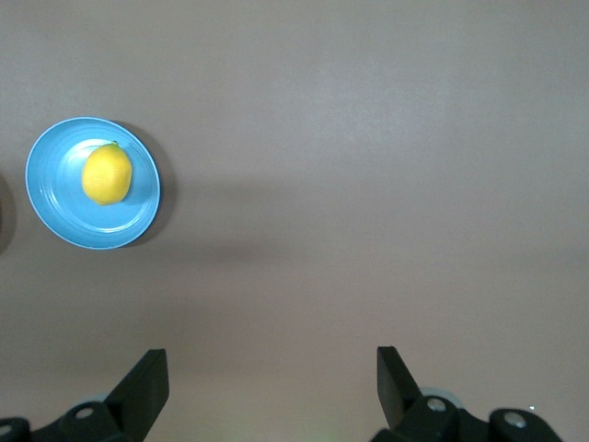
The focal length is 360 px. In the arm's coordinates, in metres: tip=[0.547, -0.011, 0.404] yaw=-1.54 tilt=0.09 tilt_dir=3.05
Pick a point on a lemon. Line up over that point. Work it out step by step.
Lemon: pixel (107, 172)
Spot straight below the gripper: (289, 209)
Offset right in the picture ≈ -0.247 m
Offset up in the picture ≈ 0.064 m
Picture right, in the arm's axes = (cos(yaw), sin(yaw)) = (cos(-1.54), sin(-1.54)) = (0.031, -1.000)
Picture up, in the arm's axes = (-sin(yaw), cos(yaw)) = (1.000, 0.031)
Move = offset right × picture right + offset up × picture up = -0.247 × (0.031, -1.000) + 0.064 × (1.000, 0.031) = (0.056, 0.249) m
Goal = tip + move = (0.547, -0.011) + (0.056, 0.249) = (0.603, 0.238) m
Distance to move = √(0.056² + 0.249²) = 0.255 m
Lined up before the move (within 0.02 m)? 0.255 ≥ 0.02, so no
